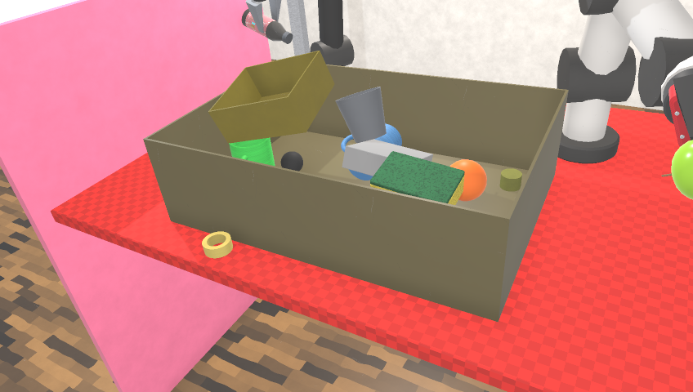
**Question:** Need the farther of the sponge at 419,178 and the bottle at 269,28 from the camera.
**Answer:** The bottle.

**Question:** What's the z-distance of pixel 301,190 from the camera?
**Answer:** 29in.

**Question:** With pixel 312,211 as zero, what's the depth of the bin at 271,86?
**Answer:** 11in.

**Question:** Which sits further from the lens, pixel 560,347 or pixel 514,176?
**Answer:** Pixel 514,176.

**Question:** I'd like the distance from the camera to pixel 553,133.
**Answer:** 32in.

**Question:** What's the distance to pixel 308,235 from the camera position?
**Answer:** 31in.

